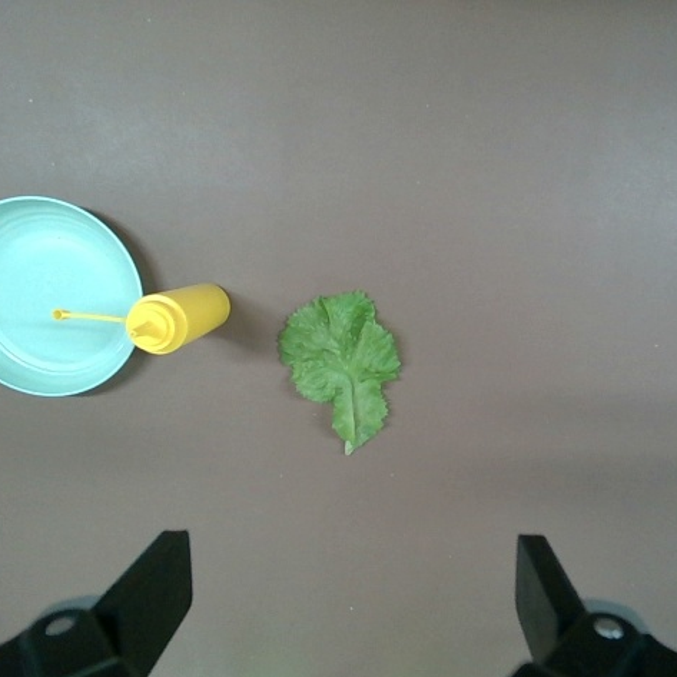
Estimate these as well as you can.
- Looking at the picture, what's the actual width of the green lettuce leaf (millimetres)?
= 113
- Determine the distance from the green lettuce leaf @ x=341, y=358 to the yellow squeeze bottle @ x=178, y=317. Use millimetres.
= 183
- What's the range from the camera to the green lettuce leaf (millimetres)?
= 572
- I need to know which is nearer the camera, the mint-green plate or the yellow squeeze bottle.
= yellow squeeze bottle
